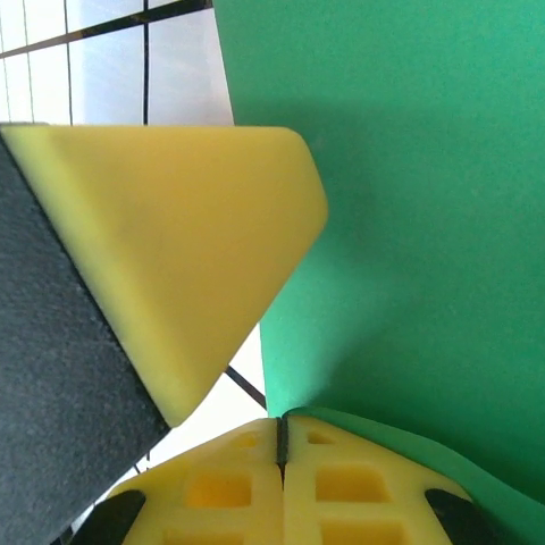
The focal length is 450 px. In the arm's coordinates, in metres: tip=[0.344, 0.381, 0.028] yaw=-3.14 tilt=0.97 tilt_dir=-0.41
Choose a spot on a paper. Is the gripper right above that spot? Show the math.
Paper: at (455, 227)
Going straight down, the gripper lands at: (327, 425)
Error right in the picture ~ 0.031 m
Error up in the picture ~ 0.044 m
Picture right, in the arm's axes = (cos(yaw), sin(yaw)) = (cos(-3.14), sin(-3.14)) = (-1.000, -0.002)
Picture up, in the arm's axes = (-sin(yaw), cos(yaw)) = (0.002, -1.000)
Move = error right * picture right + error up * picture up = 0.031 * (-1.000, -0.002) + 0.044 * (0.002, -1.000) = (-0.031, -0.044) m
Goal = tip + move = (0.344, 0.381) + (-0.031, -0.044) = (0.313, 0.337) m
Distance to move = sqrt((-0.031)**2 + (-0.044)**2) = 0.054 m
Lined up (within 0.02 m)? 0.054 >= 0.02, so no
